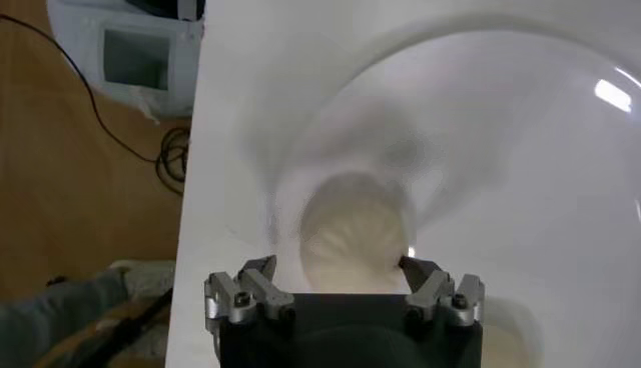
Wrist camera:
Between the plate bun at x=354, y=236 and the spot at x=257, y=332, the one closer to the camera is the spot at x=257, y=332.
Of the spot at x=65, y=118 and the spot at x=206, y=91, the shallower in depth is the spot at x=206, y=91.
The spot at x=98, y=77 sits 31 inches from the camera.
